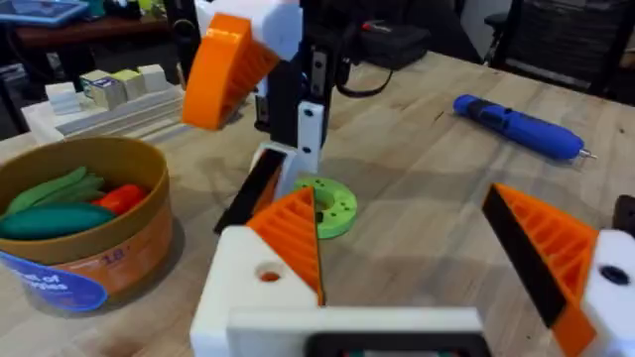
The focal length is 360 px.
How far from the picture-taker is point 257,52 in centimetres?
19.9

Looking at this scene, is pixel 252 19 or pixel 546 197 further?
pixel 546 197

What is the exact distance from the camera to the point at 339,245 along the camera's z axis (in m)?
0.383

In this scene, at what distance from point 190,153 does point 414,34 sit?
1.984 ft

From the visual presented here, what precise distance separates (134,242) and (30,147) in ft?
1.109

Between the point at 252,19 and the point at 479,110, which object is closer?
the point at 252,19

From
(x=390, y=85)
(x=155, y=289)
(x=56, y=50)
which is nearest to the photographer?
(x=155, y=289)

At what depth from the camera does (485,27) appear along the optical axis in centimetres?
224.0

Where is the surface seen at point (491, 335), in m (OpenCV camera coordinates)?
(0.153, 0.133, 0.312)

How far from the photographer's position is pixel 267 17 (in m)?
0.188

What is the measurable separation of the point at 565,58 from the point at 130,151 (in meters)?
1.733

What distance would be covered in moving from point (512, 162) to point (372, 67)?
1.302ft

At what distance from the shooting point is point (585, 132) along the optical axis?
0.633 m

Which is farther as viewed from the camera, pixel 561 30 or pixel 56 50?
pixel 561 30

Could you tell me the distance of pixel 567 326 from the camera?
111 mm

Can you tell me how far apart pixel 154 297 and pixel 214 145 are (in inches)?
10.02

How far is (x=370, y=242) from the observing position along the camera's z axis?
0.390 meters

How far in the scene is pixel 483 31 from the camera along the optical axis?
2258 mm

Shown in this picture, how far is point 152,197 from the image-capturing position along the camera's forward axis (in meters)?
0.279

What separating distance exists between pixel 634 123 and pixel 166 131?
0.828 m

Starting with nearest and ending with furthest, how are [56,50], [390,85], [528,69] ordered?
[390,85]
[56,50]
[528,69]

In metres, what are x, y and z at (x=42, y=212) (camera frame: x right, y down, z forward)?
(-0.195, 0.022, 0.259)

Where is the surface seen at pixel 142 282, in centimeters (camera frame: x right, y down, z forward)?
(-14.9, 8.6, 31.2)
